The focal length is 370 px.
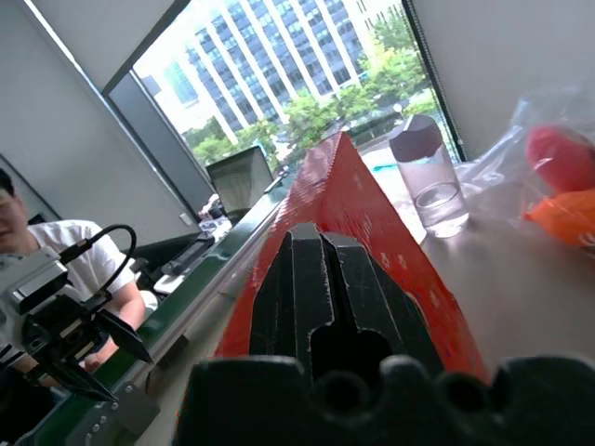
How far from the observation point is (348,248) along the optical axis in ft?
0.261

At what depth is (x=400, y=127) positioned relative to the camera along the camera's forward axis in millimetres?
455

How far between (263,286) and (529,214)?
17.02 inches

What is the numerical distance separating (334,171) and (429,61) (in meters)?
0.816

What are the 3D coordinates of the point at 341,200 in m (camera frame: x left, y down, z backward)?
(-0.027, -0.013, -0.205)

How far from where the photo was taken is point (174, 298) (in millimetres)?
587

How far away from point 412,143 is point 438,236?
136 mm

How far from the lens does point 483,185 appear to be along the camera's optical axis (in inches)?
19.08

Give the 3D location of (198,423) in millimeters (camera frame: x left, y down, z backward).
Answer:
(13, 27, -48)

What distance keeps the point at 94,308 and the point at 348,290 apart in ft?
1.148

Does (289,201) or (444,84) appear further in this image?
(444,84)

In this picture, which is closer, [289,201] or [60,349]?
[289,201]

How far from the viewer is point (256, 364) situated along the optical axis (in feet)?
0.183

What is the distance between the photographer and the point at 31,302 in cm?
31.8

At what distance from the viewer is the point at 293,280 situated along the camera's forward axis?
2.79 inches

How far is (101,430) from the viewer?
1.401 ft

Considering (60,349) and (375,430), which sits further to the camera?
(60,349)

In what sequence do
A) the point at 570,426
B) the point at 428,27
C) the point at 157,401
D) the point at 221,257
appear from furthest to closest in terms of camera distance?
the point at 428,27, the point at 221,257, the point at 157,401, the point at 570,426

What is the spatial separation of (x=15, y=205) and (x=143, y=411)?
719 mm

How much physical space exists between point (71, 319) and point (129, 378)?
162 millimetres

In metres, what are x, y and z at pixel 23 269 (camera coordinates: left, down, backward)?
(0.238, 0.042, -0.320)

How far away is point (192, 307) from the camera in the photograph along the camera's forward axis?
1.781ft

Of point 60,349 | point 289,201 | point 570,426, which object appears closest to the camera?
point 570,426
